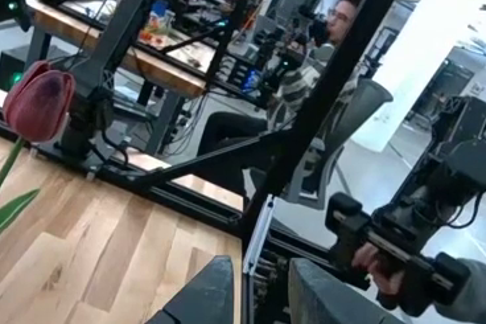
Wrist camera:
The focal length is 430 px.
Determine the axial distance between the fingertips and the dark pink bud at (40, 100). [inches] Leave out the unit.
7

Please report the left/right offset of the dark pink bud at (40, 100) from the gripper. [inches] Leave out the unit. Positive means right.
-5

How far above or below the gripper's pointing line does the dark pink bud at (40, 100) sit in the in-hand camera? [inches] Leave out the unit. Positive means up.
1

